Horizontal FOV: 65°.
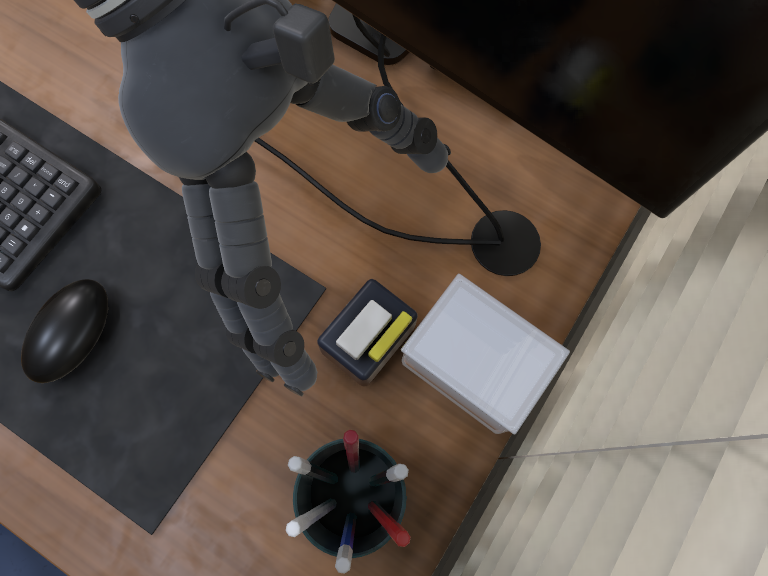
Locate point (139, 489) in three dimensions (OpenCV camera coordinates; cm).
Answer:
(-21.8, 17.9, 53.2)

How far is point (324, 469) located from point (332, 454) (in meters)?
0.058

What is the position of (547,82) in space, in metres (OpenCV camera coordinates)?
(0.108, -0.136, 0.394)

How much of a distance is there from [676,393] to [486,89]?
0.253 metres

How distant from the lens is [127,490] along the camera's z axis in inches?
20.94

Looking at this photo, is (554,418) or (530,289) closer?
(554,418)

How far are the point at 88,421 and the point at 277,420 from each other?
17.2 cm

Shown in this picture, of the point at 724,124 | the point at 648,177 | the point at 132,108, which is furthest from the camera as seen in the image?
the point at 648,177

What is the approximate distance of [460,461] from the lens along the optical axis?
548 millimetres

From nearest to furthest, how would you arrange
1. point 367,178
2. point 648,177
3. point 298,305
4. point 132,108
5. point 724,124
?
point 132,108 < point 724,124 < point 648,177 < point 298,305 < point 367,178

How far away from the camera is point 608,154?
41.1cm

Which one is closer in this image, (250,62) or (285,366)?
(250,62)

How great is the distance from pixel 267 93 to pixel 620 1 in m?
0.189

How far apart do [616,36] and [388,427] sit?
1.220ft

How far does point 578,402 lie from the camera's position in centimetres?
47.9

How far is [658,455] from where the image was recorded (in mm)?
295

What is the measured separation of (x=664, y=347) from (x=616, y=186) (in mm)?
132

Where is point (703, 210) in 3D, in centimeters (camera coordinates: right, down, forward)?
(25.6, -6.2, 47.9)

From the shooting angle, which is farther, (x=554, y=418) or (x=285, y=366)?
(x=554, y=418)

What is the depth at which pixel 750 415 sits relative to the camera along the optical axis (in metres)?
0.223

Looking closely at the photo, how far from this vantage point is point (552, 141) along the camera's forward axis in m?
0.440

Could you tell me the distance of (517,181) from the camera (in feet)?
2.074

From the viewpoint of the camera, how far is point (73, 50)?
0.668 meters
